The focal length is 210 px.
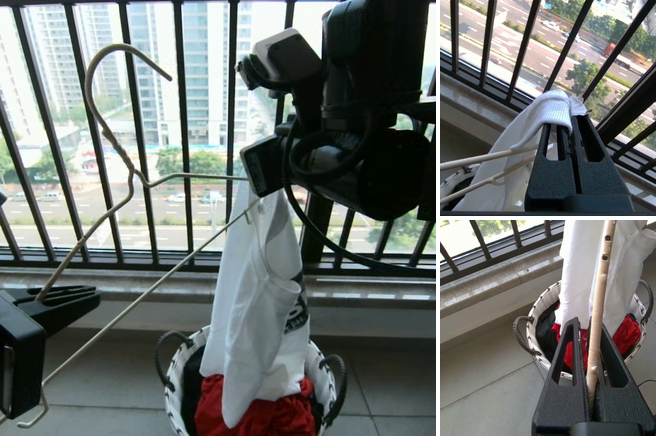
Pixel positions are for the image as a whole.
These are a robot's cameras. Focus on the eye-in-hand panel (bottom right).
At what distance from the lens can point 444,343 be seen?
1.01 m

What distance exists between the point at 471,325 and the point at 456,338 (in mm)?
100

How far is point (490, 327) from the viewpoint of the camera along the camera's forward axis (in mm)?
1082

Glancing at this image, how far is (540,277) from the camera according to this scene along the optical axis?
946 mm

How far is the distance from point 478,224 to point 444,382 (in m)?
0.70

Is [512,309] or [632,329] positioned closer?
[632,329]

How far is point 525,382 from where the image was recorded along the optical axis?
3.146 ft

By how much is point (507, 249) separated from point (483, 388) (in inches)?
24.38

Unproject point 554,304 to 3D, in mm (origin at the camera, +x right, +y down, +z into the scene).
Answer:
(24, -91, 798)

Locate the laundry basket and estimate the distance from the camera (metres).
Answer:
(542,307), 0.765 metres

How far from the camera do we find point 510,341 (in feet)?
3.52

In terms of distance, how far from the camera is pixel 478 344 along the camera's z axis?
3.551ft

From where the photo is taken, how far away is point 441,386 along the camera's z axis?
3.255 feet

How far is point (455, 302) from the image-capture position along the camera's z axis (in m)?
0.84

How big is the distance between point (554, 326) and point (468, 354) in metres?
0.58

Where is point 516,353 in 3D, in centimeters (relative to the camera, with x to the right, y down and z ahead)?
(-15.4, 12.6, 103.8)

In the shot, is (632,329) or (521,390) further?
(521,390)

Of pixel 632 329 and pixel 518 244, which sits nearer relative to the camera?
pixel 632 329
